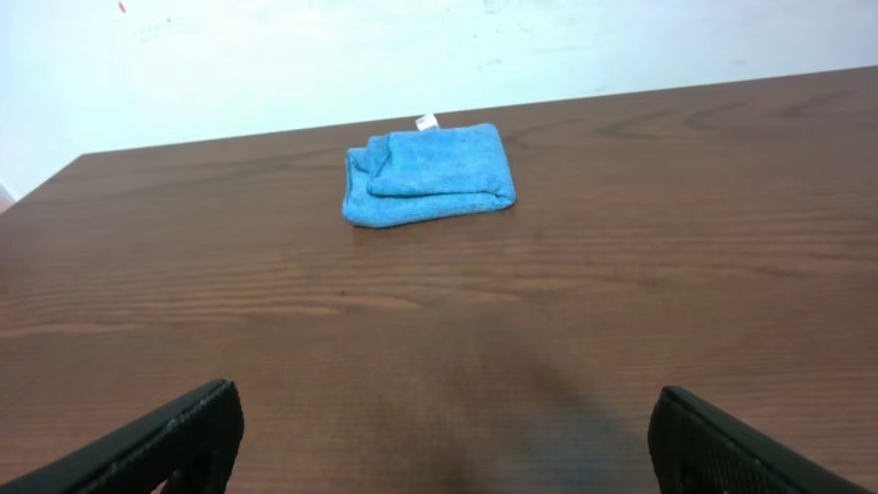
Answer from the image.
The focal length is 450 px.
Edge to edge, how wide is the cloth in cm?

15.6 cm

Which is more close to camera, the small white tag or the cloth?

The cloth

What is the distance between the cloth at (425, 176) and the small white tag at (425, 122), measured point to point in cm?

10.4 cm

